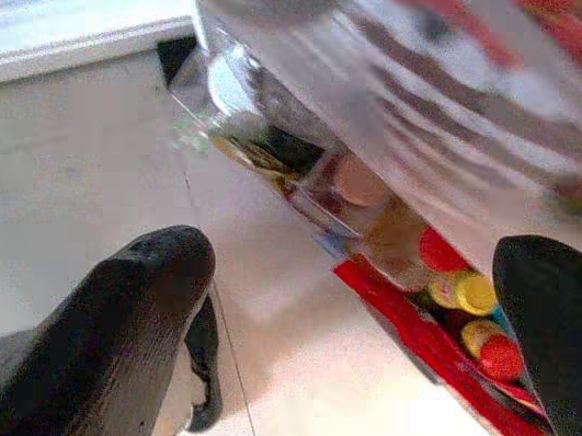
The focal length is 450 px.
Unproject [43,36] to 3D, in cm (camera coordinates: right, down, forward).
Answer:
(-31.1, -22.8, 56.5)

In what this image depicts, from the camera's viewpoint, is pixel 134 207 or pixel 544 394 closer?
pixel 544 394

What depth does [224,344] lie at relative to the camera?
64.0 cm

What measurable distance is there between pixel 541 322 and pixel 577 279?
13mm

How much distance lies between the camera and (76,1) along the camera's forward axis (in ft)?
1.85

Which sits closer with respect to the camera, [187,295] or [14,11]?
[187,295]

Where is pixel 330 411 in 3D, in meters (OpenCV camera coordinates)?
(0.055, 0.267, 0.621)

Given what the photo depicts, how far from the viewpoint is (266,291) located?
2.096ft

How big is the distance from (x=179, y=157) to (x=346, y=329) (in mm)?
346

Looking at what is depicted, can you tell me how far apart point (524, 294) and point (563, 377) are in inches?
0.72

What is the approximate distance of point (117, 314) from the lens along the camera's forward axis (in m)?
0.07

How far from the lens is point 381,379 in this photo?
622mm

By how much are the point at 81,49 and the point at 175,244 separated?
24.57 inches

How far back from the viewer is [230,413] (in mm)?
626

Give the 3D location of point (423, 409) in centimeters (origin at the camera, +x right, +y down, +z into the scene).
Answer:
(18.9, 27.2, 63.1)

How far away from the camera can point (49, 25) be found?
56.3 cm

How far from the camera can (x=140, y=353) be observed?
0.229 feet

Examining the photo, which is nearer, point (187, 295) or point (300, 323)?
point (187, 295)

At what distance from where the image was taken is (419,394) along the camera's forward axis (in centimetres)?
63.1

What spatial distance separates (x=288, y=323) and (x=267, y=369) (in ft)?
0.23

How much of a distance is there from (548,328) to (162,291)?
0.227 ft
